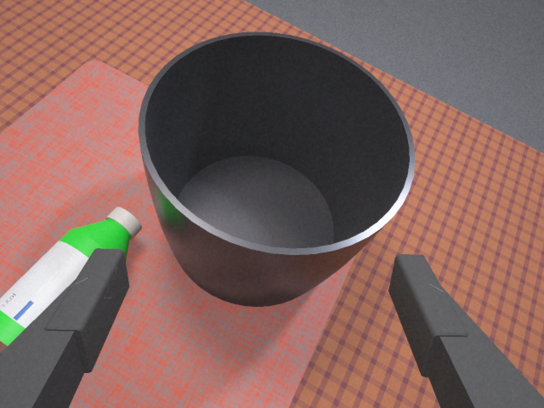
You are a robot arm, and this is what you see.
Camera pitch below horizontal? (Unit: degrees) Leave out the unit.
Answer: 59
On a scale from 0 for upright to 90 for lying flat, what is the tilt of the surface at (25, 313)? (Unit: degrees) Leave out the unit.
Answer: 81
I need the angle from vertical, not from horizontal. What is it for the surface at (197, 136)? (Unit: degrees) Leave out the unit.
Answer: 6
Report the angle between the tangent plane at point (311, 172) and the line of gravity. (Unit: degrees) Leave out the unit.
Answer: 9
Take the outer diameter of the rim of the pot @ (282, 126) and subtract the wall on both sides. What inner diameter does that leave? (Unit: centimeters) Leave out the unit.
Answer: 19.2
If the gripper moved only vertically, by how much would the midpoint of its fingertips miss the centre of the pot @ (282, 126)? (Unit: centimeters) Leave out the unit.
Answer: 15.2
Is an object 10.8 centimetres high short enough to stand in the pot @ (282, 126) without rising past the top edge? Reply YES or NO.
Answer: YES
